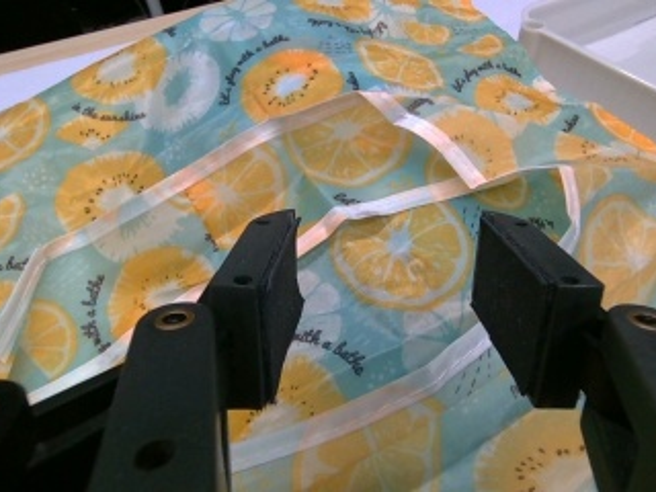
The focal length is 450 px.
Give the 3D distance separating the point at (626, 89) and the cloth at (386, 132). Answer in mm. The direct distance between the point at (626, 89) and the cloth at (386, 132) works out to 165 millimetres.
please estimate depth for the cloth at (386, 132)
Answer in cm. The z-distance from the camera to the cloth at (386, 132) is 17.3 centimetres.
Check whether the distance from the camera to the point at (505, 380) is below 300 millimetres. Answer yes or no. Yes
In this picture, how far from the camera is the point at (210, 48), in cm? The distance between the lens and the point at (210, 48) is 23.0 centimetres.
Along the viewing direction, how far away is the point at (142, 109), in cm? Measured from the camera, the point at (142, 109) is 23.2 centimetres away.
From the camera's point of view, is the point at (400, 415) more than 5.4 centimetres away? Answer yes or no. Yes
